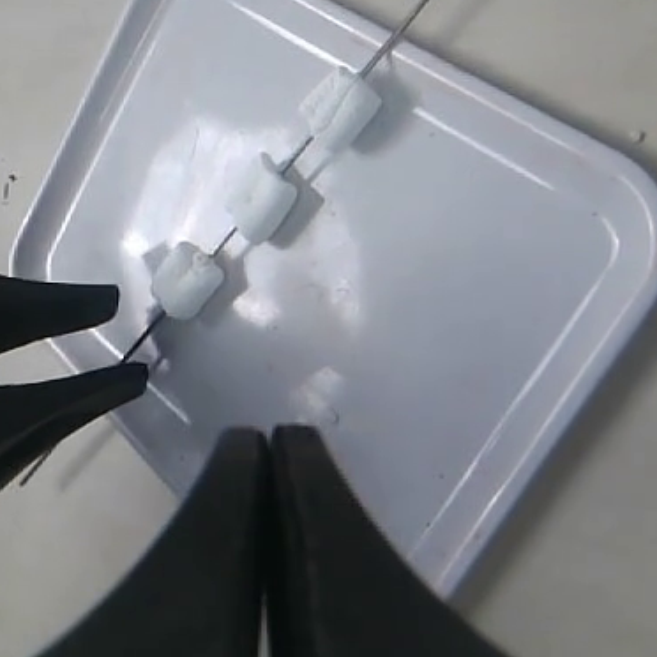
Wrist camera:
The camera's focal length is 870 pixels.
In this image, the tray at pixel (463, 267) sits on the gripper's right.
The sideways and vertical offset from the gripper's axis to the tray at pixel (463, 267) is 6.7 cm right and 3.4 cm down.
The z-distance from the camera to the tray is 29.5 cm.
